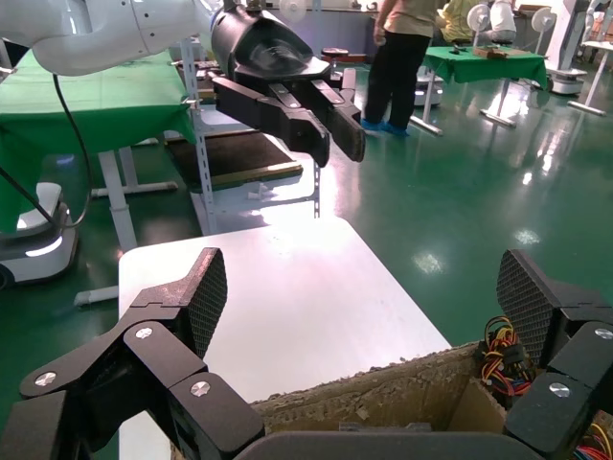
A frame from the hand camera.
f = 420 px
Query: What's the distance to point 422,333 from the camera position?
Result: About 2.7 feet
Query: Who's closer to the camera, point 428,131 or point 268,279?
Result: Point 268,279
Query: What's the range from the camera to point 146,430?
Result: About 2.0 feet
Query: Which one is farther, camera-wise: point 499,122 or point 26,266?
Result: Point 499,122
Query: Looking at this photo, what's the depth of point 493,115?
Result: About 13.4 feet
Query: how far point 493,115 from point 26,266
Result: About 13.2 feet
